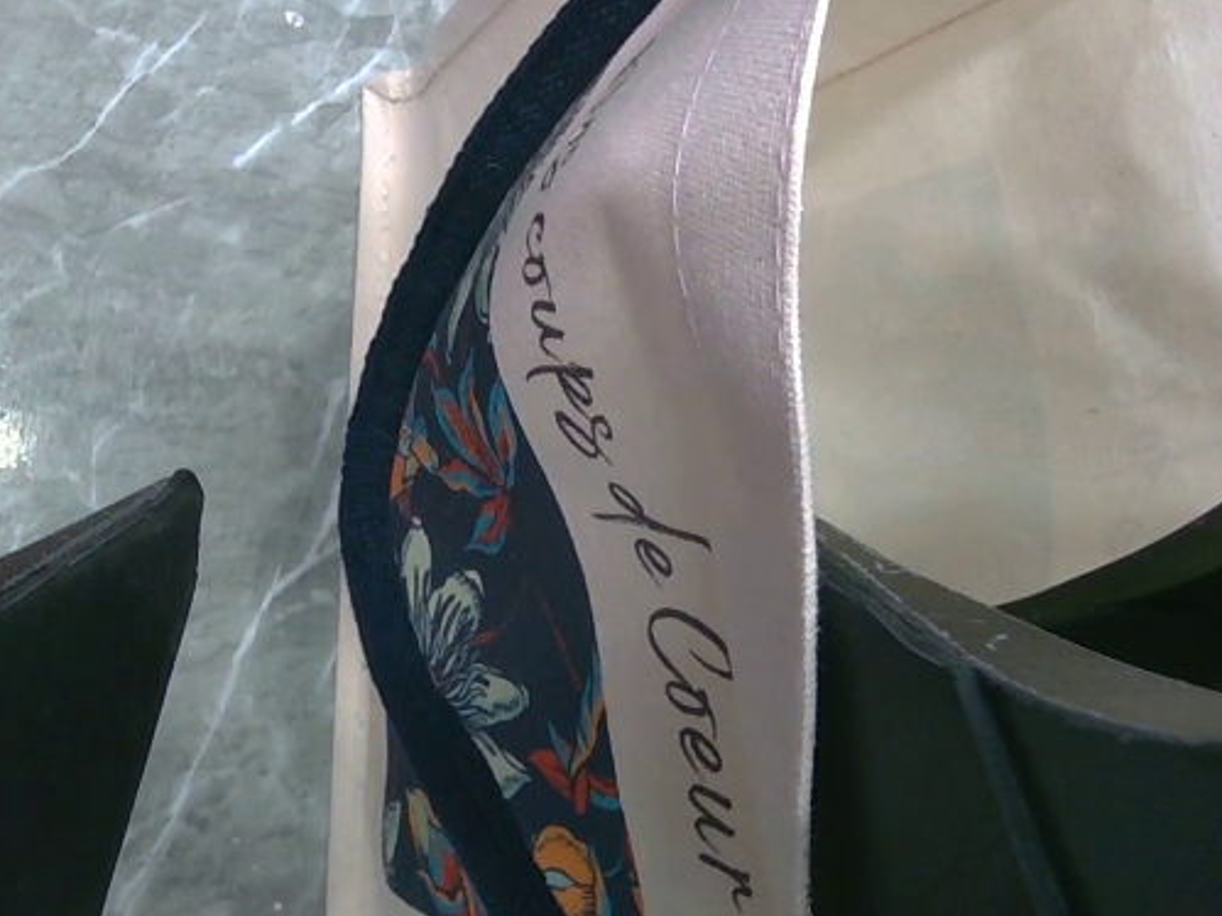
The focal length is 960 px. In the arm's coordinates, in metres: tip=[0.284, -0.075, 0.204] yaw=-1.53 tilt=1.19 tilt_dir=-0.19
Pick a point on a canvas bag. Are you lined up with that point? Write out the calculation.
Canvas bag: pixel (1015, 192)
Going straight down, the gripper lands at: (192, 567)
Error right in the image ≈ 0.195 m
Error up in the image ≈ 0.111 m
Image right, in the arm's axes = (cos(yaw), sin(yaw)) = (cos(-1.53), sin(-1.53)) = (0.041, -0.999)
Image up, in the arm's axes = (-sin(yaw), cos(yaw)) = (0.999, 0.041)
Move = error right · image right + error up · image up = 0.195 · (0.041, -0.999) + 0.111 · (0.999, 0.041) = (0.119, -0.190) m
Target = tip + move = (0.284, -0.075) + (0.119, -0.190) = (0.403, -0.265) m
Length of the move = √(0.119² + (-0.190)²) = 0.224 m
Lined up (within 0.02 m)? 0.224 ≥ 0.02, so no
